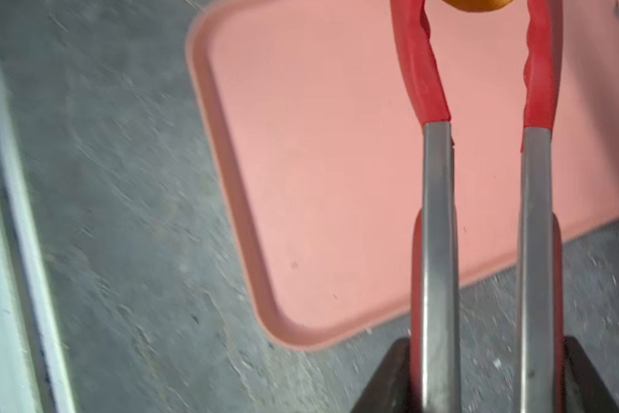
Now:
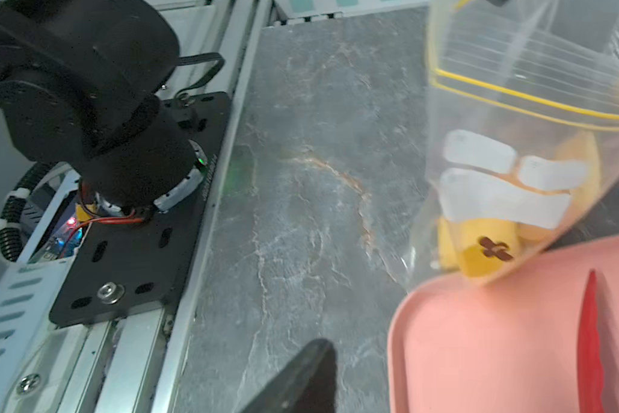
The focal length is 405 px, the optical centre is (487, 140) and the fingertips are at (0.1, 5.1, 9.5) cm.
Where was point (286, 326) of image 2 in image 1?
[95, 55]
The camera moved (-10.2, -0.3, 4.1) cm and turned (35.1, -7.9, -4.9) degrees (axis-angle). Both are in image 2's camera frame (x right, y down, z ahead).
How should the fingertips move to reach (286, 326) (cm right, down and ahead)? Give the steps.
Same point in image 1: (95, 55)
Lens distortion: small
Corrected for the turn = (95, 55) rotated by (-35.1, 7.9, 4.9) degrees = (176, 279)
Shift in x = 176 − 286 = -110 px
Pixels from centre = 176 − 487 = -311 px
Depth = (focal length × move right − pixels from centre × move ahead) ÷ shift = (405 × (-10.2) − (-311) × 4.1) ÷ (-110) = (-4131 − (-1275.1)) ÷ (-110) = -2855.9 ÷ (-110) = 26.0 cm
Right of the camera ≈ -12.9 cm
Down from the camera ≈ 11.1 cm
Offset = (right, down, depth) − fingertips = (-12.9, 11.1, 26.0) − (0.1, 5.1, 9.5) = (-13.0, 6.0, 16.5) cm
Between the fingers? no
